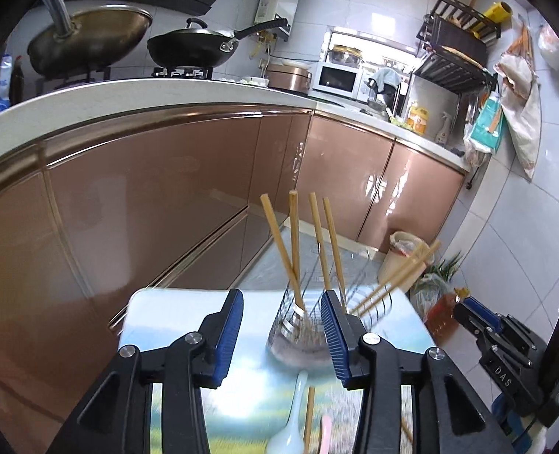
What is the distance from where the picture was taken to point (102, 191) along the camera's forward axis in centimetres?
24.1

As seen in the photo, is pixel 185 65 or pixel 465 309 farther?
pixel 185 65

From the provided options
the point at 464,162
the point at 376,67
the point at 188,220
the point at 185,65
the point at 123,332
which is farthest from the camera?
the point at 376,67

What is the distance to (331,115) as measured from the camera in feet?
3.46

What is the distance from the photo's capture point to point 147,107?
0.25m

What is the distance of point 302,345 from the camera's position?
0.875 feet

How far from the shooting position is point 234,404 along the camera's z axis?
23.6 centimetres

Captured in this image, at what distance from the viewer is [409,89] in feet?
4.03

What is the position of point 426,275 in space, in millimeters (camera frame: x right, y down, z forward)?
(767, 246, 988)

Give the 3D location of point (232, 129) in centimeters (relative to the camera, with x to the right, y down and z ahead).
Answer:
(-11.1, -23.1, 49.4)

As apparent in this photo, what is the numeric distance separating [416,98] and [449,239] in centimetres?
103.0

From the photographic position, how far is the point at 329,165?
1.19 meters

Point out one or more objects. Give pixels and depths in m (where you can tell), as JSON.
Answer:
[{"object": "wire utensil holder", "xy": [299, 331]}, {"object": "small table", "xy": [156, 316], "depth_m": 0.321}, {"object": "pale blue ceramic spoon", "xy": [288, 434]}, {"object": "loose chopstick", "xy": [308, 423], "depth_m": 0.224}]

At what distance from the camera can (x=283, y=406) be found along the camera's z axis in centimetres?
24.5

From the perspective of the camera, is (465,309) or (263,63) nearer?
(465,309)

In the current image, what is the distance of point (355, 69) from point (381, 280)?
1424 mm

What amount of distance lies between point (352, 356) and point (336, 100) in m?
1.74

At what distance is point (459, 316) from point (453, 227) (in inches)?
42.06
